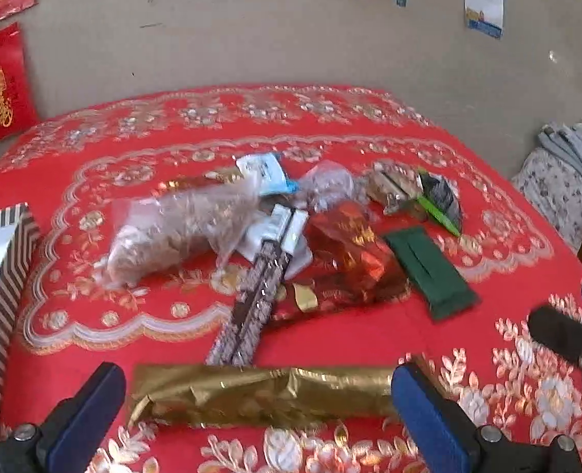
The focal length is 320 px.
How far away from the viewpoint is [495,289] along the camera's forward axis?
24.1cm

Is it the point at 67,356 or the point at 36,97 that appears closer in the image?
the point at 67,356

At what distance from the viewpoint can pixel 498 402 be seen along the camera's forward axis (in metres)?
0.16

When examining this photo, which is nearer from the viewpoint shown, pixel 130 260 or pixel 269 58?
pixel 130 260

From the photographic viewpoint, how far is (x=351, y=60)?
2.173 feet

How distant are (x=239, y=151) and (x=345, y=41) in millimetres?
478

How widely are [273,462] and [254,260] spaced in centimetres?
12.4

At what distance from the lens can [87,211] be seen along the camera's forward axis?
265 millimetres

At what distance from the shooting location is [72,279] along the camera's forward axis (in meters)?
0.20

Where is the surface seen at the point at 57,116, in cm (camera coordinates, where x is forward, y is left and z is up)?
(50.5, 48.2, 27.7)

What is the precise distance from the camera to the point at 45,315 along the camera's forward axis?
0.17m

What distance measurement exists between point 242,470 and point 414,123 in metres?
0.59

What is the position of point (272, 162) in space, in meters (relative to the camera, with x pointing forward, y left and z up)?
(0.308, 0.017, 0.074)

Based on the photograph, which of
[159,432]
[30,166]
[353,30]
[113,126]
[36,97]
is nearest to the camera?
[159,432]

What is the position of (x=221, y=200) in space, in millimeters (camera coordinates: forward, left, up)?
(219, 48, 26)

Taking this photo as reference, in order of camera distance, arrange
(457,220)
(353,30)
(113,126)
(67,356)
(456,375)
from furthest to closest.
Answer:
(353,30), (113,126), (457,220), (456,375), (67,356)

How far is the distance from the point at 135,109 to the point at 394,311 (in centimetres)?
53.4

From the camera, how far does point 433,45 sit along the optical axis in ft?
2.20

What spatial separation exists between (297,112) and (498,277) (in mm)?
392

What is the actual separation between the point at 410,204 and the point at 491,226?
0.381 feet

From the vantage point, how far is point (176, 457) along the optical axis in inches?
4.84

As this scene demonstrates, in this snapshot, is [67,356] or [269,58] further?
[269,58]

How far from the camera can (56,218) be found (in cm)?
25.4
